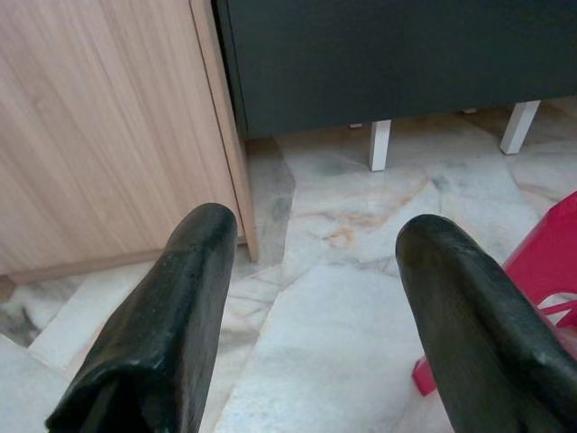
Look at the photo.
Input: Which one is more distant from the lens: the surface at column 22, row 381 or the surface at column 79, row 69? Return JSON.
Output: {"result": "surface at column 22, row 381"}
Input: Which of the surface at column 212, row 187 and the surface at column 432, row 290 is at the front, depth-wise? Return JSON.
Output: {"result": "surface at column 432, row 290"}
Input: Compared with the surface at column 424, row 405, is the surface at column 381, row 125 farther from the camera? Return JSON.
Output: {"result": true}
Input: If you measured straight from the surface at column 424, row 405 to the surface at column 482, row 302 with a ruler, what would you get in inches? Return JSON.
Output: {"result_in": 25.9}
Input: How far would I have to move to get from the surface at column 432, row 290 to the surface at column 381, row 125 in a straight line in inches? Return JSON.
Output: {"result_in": 37.0}
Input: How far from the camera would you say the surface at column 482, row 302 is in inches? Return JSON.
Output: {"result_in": 2.6}
